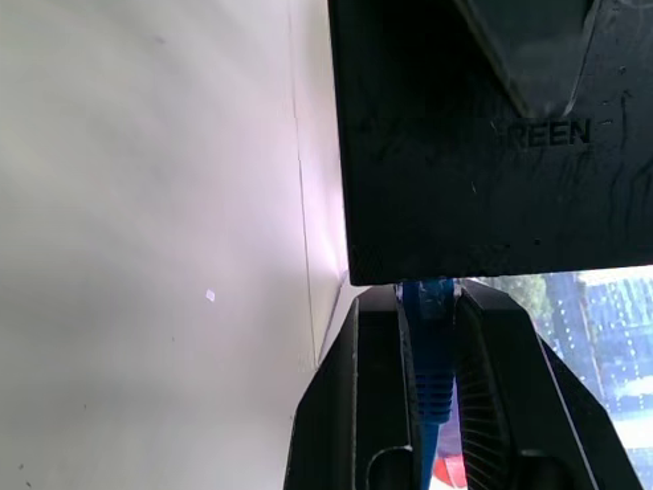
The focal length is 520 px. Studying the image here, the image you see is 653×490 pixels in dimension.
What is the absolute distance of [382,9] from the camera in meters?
0.07

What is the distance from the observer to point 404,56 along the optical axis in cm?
7.3

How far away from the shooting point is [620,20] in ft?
0.23

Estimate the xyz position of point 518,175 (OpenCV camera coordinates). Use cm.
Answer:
(2.7, -1.0, 7.5)

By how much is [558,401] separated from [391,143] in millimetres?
41

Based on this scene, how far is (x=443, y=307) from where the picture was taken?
0.282 feet

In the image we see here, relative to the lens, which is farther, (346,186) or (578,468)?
(346,186)

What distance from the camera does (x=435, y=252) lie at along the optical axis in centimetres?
7.8

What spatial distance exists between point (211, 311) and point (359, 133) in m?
0.15

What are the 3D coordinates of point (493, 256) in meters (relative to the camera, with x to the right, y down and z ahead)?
(0.025, 0.002, 0.078)

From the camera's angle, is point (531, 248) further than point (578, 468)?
Yes

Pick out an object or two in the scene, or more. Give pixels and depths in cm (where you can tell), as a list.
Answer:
- small black box (526, 133): 7.4 cm
- blue Ethernet cable (431, 364)

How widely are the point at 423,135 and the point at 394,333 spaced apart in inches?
1.12

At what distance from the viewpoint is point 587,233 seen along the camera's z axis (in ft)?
0.25

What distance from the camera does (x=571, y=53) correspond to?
0.07 meters

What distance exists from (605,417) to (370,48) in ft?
0.19

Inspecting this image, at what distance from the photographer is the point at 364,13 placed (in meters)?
0.07
